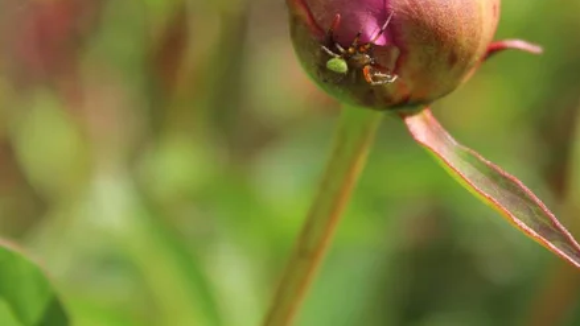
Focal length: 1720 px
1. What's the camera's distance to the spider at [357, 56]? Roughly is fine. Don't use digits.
twenty-four centimetres
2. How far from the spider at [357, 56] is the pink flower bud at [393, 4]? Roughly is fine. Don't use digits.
one centimetre
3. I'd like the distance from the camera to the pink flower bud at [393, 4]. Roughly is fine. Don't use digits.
twenty-four centimetres
